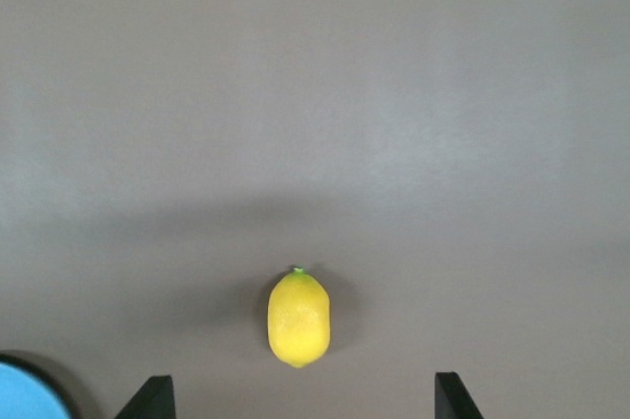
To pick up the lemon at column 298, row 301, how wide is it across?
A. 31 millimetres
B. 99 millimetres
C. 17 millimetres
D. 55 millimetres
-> D. 55 millimetres
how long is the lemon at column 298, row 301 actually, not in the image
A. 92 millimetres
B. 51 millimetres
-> A. 92 millimetres
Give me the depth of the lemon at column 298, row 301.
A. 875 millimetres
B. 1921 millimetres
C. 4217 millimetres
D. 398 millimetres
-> D. 398 millimetres
